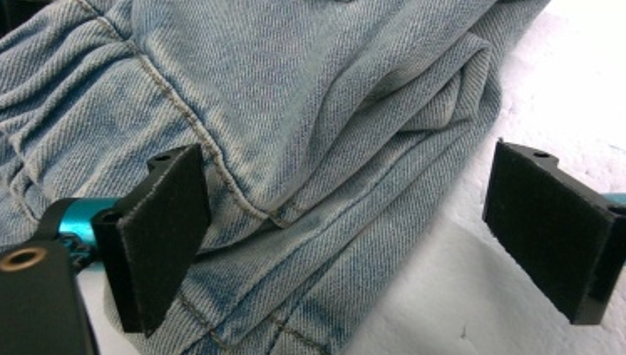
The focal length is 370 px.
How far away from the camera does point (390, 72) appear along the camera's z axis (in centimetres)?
8.8

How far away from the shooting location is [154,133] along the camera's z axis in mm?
106

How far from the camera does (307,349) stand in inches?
3.57

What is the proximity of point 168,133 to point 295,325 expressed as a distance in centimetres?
6.4

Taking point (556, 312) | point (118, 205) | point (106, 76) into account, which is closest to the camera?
point (118, 205)

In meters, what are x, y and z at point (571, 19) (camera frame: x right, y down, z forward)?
(0.092, -0.056, 0.129)

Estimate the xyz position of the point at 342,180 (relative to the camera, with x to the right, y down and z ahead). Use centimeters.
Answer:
(0.8, 0.1, 9.5)

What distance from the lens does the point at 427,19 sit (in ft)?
0.282

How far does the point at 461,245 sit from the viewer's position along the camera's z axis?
107mm

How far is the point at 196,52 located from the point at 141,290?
7.3 centimetres

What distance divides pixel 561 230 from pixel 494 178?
22mm

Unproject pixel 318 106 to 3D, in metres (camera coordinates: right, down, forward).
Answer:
(0.001, -0.017, 0.089)

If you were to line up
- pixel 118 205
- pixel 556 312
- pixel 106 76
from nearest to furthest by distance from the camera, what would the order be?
pixel 118 205
pixel 556 312
pixel 106 76

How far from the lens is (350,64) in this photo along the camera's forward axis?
0.298 ft

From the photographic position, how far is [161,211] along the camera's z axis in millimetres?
76

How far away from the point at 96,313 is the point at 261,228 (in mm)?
78

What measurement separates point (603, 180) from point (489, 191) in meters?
0.038

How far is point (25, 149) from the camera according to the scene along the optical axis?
111 millimetres

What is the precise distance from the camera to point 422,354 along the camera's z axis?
9.7cm

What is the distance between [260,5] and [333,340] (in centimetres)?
9.9

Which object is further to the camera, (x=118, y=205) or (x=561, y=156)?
(x=561, y=156)

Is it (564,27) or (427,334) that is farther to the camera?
(564,27)
